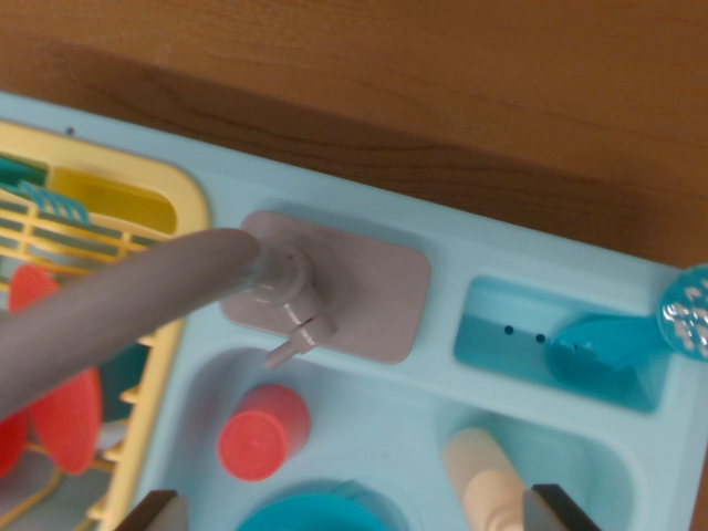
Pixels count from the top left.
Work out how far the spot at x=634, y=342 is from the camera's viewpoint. Approximately 30.9 cm.
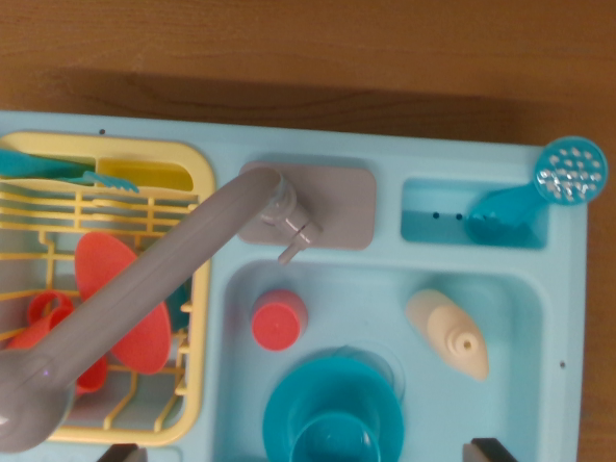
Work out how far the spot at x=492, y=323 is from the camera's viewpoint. Approximately 45.6 cm.
